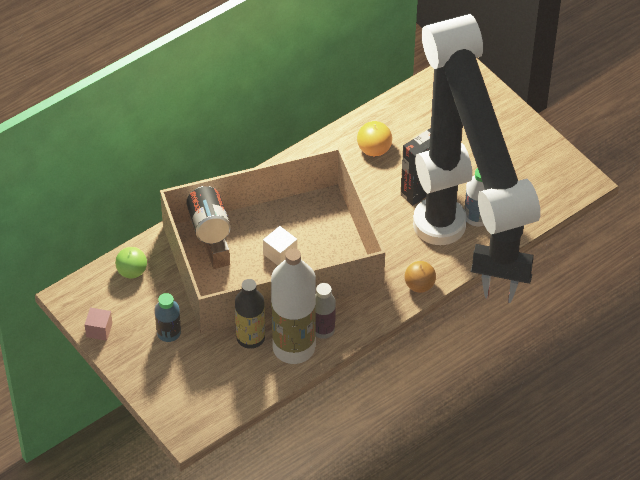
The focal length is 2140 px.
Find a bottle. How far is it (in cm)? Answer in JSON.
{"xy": [293, 309], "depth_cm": 423.5}
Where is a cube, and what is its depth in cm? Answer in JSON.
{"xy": [278, 245], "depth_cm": 450.4}
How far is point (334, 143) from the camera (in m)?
4.751
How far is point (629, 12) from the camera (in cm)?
623.1
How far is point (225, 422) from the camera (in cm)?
429.5
